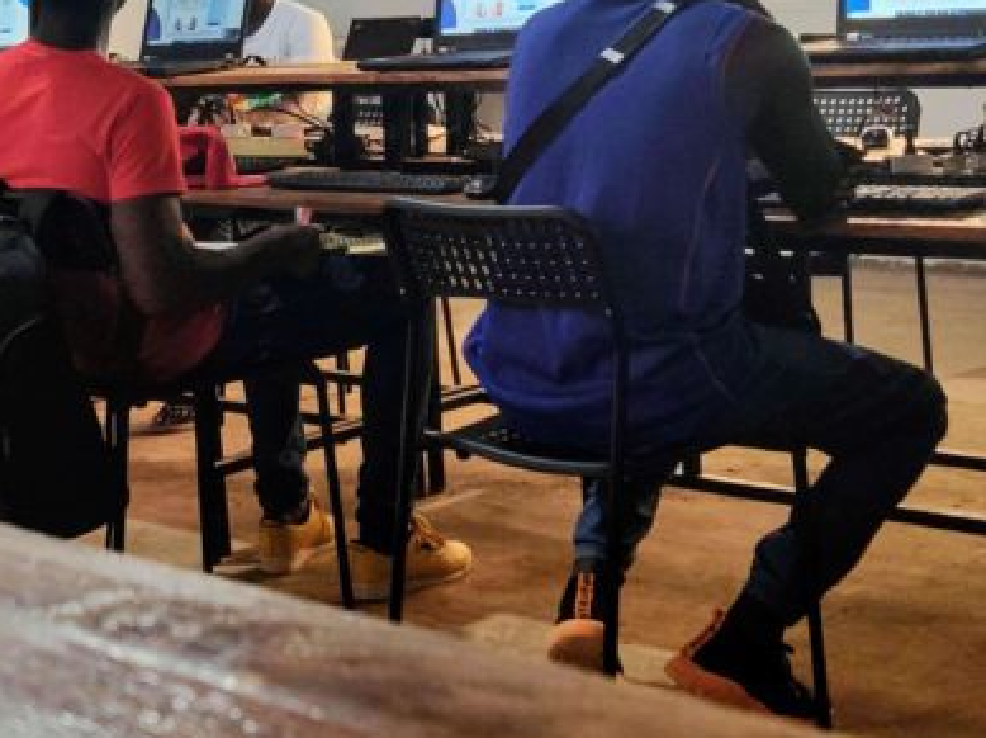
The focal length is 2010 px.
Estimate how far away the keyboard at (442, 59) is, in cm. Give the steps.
Edges: (358, 62), (510, 59)
Physical size ≈ 28.0 cm
Apparent size = √((510 − 358)² + (62 − 59)²) = 152 px
Distance from the camera = focal length × physical size ÷ apparent size = 2010 × 28.0 ÷ 152 = 370.3 cm
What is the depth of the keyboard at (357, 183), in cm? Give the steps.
Edges: (264, 176), (469, 185)
Physical size ≈ 34.4 cm
Apparent size = √((469 − 264)² + (185 − 176)²) = 205 px
Distance from the camera = focal length × physical size ÷ apparent size = 2010 × 34.4 ÷ 205 = 337.3 cm
